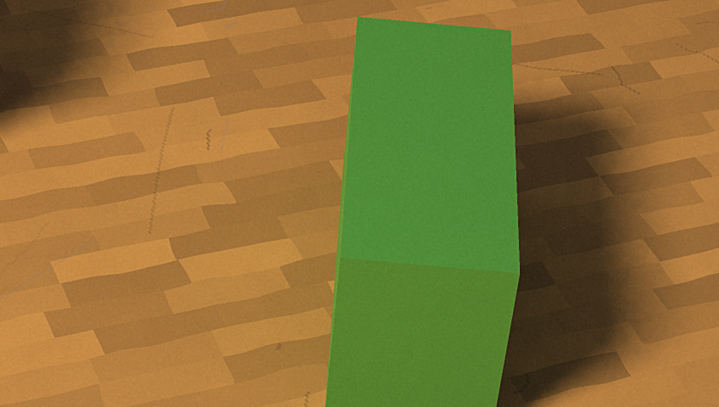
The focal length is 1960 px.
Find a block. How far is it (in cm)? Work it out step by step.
Pixel: (426, 219)
Edges: (340, 211), (518, 224)
Apparent size = sqrt((518 - 340)**2 + (224 - 211)**2) = 178 px
Actual size ~ 4.3 cm
Distance from the camera = focal length * actual size / apparent size = 1960 * 4.3 / 178 = 47.3 cm
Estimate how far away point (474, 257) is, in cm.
46.0
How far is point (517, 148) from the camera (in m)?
0.58
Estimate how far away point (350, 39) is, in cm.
62.0
